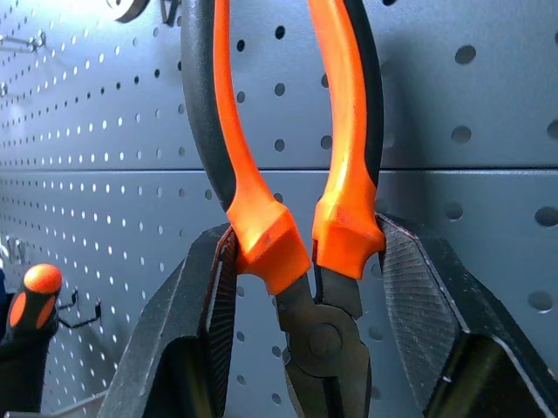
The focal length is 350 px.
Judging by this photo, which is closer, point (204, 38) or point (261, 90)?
point (204, 38)

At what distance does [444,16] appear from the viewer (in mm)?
115

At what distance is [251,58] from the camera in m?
0.164

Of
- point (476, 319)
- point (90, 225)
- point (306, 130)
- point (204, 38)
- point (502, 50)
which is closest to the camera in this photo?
point (476, 319)

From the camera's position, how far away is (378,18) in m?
0.128

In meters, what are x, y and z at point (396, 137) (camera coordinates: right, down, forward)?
(0.046, -0.027, 0.131)

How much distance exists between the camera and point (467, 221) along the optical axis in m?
0.121

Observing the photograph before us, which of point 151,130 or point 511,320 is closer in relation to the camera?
point 511,320

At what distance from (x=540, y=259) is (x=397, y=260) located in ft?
0.205

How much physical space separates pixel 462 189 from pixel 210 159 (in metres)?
0.090

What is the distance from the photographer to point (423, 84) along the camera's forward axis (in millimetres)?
122

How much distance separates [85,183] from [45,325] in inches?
4.74

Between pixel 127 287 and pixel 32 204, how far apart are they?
0.730 ft

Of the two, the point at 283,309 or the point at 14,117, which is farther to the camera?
the point at 14,117

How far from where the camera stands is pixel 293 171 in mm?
158

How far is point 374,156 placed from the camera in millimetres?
89

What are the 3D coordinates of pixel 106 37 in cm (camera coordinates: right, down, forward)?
(-12.5, -12.6, 25.0)

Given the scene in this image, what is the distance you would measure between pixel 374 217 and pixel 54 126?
1.145ft

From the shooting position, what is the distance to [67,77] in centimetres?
29.8

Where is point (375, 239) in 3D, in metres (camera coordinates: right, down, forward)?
(0.026, 0.008, 0.089)

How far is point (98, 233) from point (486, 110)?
28.8 cm

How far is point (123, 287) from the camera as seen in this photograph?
27.0cm

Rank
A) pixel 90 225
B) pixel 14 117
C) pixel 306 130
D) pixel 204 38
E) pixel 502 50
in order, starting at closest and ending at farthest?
1. pixel 204 38
2. pixel 502 50
3. pixel 306 130
4. pixel 90 225
5. pixel 14 117
